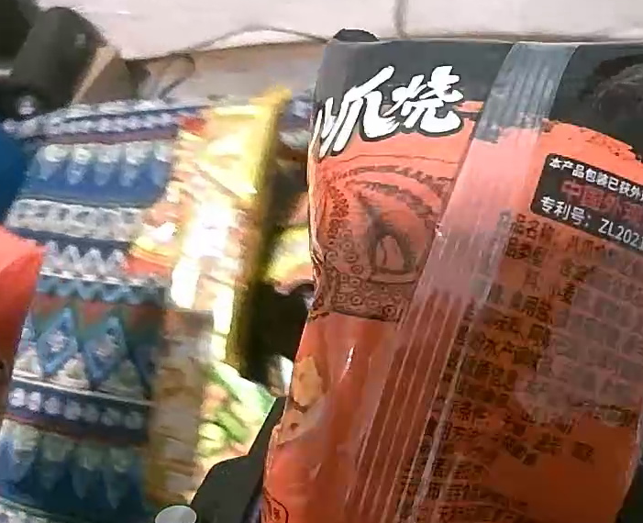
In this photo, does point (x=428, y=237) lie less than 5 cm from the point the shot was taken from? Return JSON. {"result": false}
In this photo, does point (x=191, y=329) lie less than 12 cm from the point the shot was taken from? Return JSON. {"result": false}
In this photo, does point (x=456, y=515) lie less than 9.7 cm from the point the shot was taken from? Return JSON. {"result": true}
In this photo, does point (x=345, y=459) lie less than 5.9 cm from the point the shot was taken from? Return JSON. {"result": false}
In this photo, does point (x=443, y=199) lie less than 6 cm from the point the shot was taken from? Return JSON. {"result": false}
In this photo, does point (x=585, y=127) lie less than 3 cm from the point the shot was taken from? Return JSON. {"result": false}
